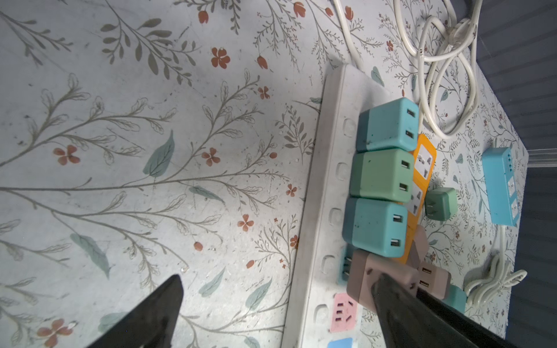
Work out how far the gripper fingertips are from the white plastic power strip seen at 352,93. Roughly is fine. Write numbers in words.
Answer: Eighteen centimetres.
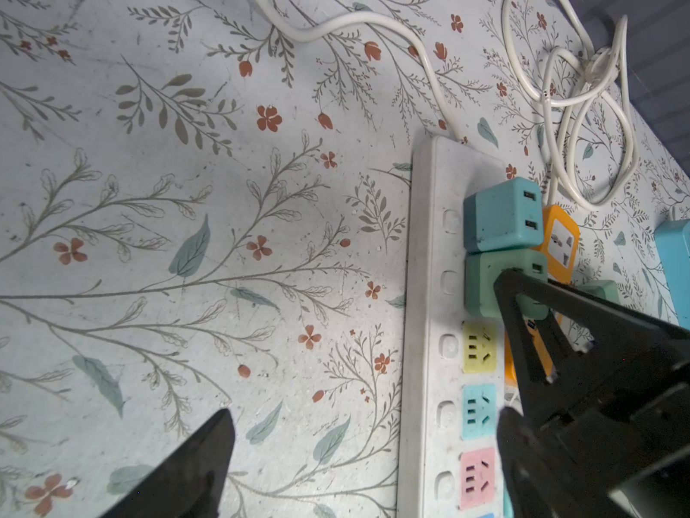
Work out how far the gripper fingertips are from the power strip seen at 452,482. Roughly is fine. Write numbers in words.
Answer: Fifteen centimetres.
